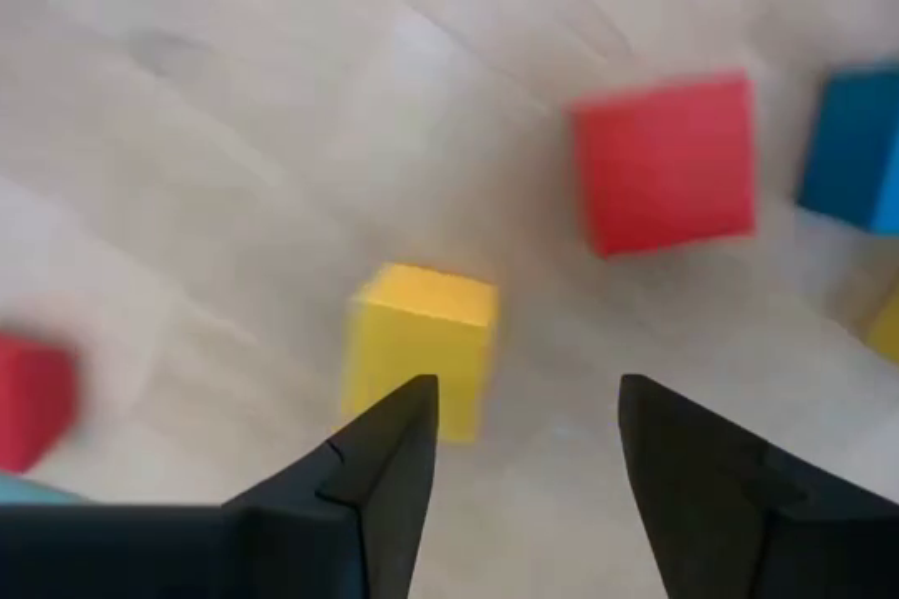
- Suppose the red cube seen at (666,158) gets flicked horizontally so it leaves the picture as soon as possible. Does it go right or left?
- Right.
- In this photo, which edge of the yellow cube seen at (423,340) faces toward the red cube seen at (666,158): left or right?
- Right.
